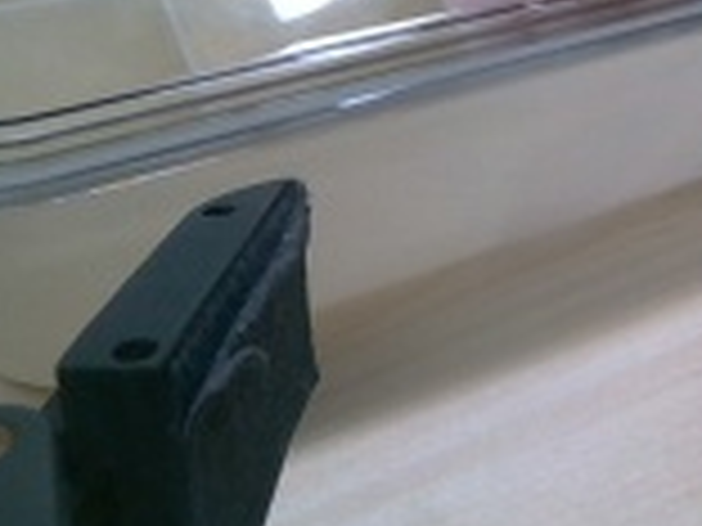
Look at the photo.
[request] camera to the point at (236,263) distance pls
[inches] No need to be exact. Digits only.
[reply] 3
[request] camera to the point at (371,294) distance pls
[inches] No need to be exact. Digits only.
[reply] 9
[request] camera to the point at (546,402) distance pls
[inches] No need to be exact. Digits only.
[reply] 8
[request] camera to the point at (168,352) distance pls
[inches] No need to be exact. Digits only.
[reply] 3
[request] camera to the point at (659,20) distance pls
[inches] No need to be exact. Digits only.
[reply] 7
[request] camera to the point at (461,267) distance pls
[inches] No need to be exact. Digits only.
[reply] 9
